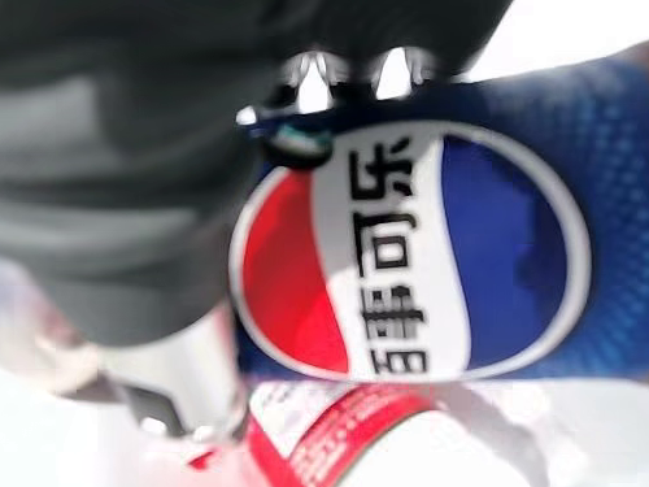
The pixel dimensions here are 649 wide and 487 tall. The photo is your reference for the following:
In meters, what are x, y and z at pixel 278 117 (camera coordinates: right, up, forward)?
(-0.010, 0.027, 0.093)

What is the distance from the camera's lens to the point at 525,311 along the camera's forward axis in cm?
7.4

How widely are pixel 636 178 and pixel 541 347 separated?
0.031 m

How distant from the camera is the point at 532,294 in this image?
73mm

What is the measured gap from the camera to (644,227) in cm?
6.8

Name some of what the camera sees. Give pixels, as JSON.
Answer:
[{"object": "red label", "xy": [338, 452]}, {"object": "blue label", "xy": [500, 266]}]

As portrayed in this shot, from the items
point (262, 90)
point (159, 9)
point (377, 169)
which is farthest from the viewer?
point (377, 169)

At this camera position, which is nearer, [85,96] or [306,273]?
[85,96]

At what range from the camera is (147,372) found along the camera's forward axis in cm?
7.3

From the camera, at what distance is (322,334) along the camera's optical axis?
0.086 metres

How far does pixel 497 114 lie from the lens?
83 millimetres

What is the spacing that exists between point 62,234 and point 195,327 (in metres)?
0.026

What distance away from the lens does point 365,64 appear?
0.298 ft

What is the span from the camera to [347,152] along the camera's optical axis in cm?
9.1

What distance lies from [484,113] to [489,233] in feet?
0.080

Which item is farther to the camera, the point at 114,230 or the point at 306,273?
the point at 306,273

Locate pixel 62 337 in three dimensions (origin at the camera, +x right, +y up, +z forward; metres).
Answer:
(-0.065, -0.023, 0.095)

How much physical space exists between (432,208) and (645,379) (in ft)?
0.172
